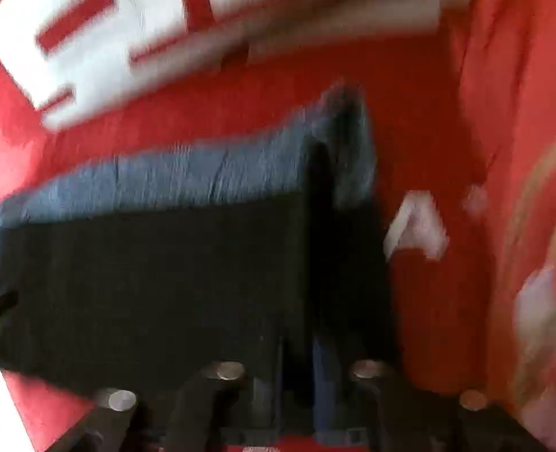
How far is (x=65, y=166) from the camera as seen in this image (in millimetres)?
284

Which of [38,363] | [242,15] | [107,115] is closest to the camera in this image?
[242,15]

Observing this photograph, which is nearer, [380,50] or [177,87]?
[380,50]

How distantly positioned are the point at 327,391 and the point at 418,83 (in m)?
0.159

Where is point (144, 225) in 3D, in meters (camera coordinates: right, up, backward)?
(-0.080, 0.000, -0.200)

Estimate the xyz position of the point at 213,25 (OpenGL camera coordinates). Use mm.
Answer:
(-37, 112, -171)

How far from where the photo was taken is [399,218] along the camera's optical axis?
16.0cm

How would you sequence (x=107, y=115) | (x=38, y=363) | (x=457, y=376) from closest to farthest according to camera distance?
(x=457, y=376) < (x=38, y=363) < (x=107, y=115)

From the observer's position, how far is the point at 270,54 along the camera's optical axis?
208 millimetres

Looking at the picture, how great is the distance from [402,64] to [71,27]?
20.0 centimetres

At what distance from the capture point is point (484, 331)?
0.439 feet

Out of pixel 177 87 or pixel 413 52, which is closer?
pixel 413 52

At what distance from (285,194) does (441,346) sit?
0.342 ft

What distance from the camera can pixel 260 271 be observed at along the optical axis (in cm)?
16.6

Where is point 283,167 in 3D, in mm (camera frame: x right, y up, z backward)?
(2, 29, -174)

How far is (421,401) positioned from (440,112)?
0.474ft

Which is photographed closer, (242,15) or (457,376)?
(457,376)

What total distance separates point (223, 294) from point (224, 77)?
14.3cm

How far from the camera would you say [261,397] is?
74 millimetres

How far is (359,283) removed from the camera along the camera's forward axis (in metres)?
0.155

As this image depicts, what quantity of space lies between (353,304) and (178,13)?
17.5 centimetres

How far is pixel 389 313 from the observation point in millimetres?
151

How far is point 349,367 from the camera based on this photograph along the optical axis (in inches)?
3.23
